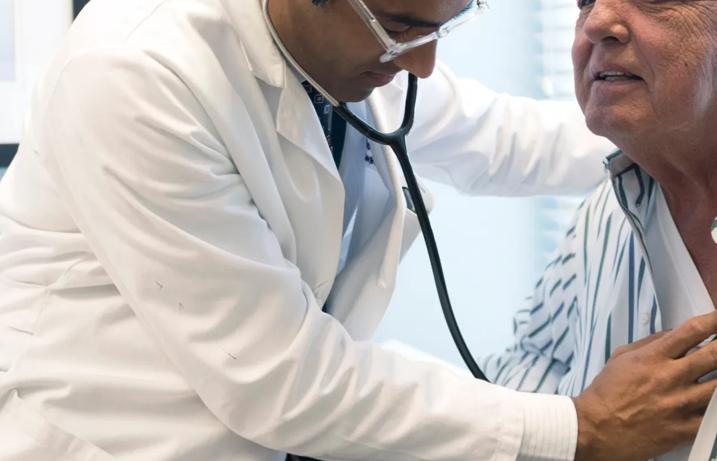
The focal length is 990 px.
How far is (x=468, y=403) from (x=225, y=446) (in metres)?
0.25

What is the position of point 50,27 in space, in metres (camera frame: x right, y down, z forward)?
(-0.57, -0.37, 1.74)

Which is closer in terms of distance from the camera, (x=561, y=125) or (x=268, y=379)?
(x=268, y=379)

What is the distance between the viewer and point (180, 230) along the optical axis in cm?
94

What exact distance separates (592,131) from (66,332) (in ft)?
2.05

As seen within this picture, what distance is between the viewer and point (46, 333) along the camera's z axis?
1026 mm

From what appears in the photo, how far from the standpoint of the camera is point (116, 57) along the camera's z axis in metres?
0.93

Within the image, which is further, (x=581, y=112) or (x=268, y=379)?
(x=581, y=112)

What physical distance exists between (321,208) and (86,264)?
0.27 metres

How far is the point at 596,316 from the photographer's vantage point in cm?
132

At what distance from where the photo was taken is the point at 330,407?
99cm

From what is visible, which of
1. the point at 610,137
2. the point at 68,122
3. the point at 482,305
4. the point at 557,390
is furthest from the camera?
the point at 482,305

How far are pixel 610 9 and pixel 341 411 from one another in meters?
0.51

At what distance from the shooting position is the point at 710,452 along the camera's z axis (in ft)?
3.50

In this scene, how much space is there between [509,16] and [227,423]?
56.4 inches

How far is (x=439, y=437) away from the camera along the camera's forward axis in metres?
1.04

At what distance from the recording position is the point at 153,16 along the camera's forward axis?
0.99 m

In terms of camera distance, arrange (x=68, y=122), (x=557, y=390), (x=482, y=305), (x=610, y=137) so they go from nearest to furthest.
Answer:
1. (x=68, y=122)
2. (x=610, y=137)
3. (x=557, y=390)
4. (x=482, y=305)

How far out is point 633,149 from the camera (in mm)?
1180

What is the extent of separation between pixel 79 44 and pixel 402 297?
127 cm

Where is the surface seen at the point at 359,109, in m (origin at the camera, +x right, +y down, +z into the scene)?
(0.00, -0.15, 1.27)

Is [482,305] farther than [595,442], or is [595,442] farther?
[482,305]

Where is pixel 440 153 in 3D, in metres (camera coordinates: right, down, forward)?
(0.11, -0.11, 1.45)
